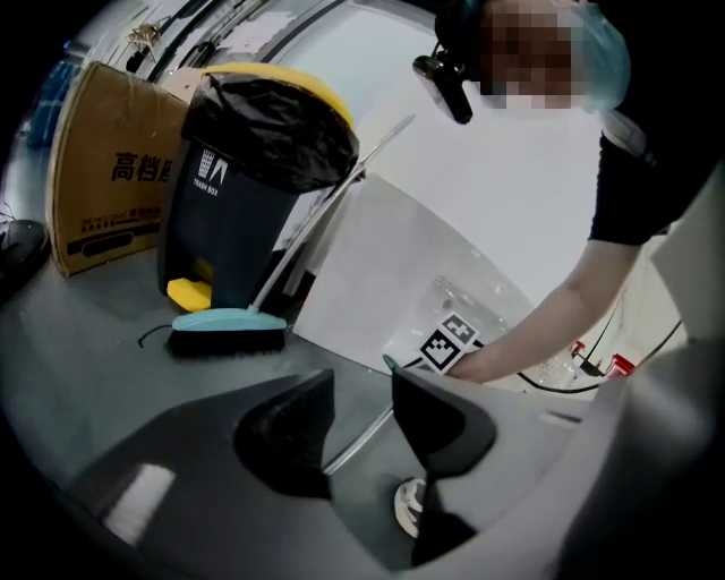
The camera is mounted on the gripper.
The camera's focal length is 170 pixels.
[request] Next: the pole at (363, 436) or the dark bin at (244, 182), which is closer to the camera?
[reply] The dark bin
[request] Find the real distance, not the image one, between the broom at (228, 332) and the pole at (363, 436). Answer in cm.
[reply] Around 39.1 centimetres
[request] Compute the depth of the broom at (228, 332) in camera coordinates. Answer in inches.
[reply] Around 11.8 inches
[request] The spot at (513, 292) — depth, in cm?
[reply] Around 45.9 centimetres
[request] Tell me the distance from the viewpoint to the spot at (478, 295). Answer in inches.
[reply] Around 18.2 inches
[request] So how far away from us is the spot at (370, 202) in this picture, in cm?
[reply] Around 37.4 centimetres
